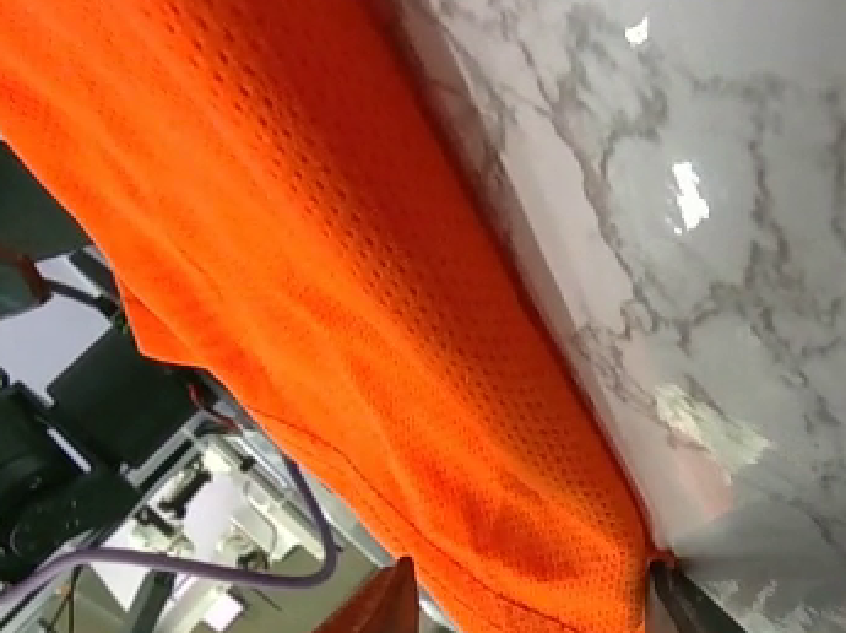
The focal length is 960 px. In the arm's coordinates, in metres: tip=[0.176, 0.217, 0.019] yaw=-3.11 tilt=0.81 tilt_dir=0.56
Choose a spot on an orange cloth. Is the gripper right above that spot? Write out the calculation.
Orange cloth: at (158, 25)
Spot straight below the gripper: (530, 590)
Error right in the picture ≈ -0.037 m
Error up in the picture ≈ 0.090 m
Picture right, in the arm's axes = (cos(yaw), sin(yaw)) = (cos(-3.11), sin(-3.11)) = (-1.000, -0.032)
Picture up, in the arm's axes = (-sin(yaw), cos(yaw)) = (0.032, -1.000)
Move = error right × picture right + error up × picture up = -0.037 × (-1.000, -0.032) + 0.090 × (0.032, -1.000) = (0.040, -0.089) m
Target = tip + move = (0.176, 0.217) + (0.040, -0.089) = (0.216, 0.128) m
Distance to move = √(0.040² + (-0.089)²) = 0.098 m
Lined up (within 0.02 m)? 0.098 ≥ 0.02, so no
